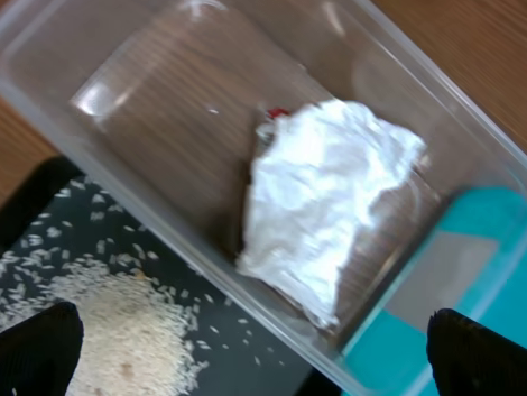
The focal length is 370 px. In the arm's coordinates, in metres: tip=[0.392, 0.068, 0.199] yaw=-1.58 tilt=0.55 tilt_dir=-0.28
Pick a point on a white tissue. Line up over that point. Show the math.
White tissue: pixel (341, 155)
Where the gripper would land: (221, 267)
Error right in the picture ≈ 0.091 m
Error up in the picture ≈ 0.077 m
Picture right, in the arm's axes = (cos(yaw), sin(yaw)) = (cos(-1.58), sin(-1.58)) = (-0.009, -1.000)
Picture up, in the arm's axes = (-sin(yaw), cos(yaw)) = (1.000, -0.009)
Move = error right * picture right + error up * picture up = 0.091 * (-0.009, -1.000) + 0.077 * (1.000, -0.009) = (0.076, -0.092) m
New position = tip + move = (0.392, 0.068) + (0.076, -0.092) = (0.468, -0.024) m
Length of the move = sqrt(0.076^2 + (-0.092)^2) = 0.119 m
Lined up already (within 0.02 m)? 0.119 >= 0.02, so no
